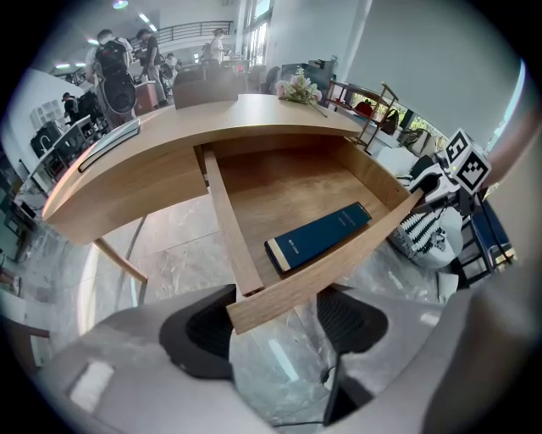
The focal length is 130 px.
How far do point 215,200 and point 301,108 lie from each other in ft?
1.207

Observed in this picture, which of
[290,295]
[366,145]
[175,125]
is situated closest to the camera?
[290,295]

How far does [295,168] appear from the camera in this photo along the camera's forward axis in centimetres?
19.6

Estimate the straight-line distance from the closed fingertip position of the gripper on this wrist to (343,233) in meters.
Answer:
0.082

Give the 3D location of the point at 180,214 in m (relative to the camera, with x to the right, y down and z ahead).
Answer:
(-0.474, -0.030, 0.555)

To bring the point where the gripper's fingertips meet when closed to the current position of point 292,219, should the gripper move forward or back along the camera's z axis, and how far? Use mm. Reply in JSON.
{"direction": "forward", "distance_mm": 37}

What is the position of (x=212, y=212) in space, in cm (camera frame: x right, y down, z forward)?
(-30.9, -4.2, 58.7)

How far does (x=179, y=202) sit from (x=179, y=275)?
36.2cm

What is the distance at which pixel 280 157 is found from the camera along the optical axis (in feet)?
0.725

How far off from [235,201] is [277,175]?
7.4 centimetres

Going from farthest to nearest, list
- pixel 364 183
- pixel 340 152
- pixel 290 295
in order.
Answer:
pixel 340 152 → pixel 364 183 → pixel 290 295

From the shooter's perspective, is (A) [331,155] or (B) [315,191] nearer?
(B) [315,191]

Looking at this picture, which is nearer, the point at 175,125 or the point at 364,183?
the point at 175,125

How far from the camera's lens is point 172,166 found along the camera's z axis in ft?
0.534

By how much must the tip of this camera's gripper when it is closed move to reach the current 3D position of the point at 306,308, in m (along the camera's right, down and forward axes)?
(0.108, 0.269, 0.296)

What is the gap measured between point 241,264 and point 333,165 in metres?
0.249

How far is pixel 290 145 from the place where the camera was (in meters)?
0.299

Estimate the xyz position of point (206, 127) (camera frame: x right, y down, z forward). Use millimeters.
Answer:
(-95, -128, 139)

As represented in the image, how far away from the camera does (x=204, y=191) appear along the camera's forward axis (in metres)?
0.239

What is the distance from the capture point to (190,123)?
0.152m

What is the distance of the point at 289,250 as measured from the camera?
120mm

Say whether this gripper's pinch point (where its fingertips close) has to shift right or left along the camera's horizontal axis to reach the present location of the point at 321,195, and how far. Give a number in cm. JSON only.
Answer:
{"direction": "right", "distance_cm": 5.6}

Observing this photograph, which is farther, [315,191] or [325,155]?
[325,155]

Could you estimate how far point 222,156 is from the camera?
22.0cm

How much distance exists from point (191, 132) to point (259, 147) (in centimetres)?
15.4

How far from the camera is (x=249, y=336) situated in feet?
1.092

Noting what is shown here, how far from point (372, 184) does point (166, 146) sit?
0.321 meters
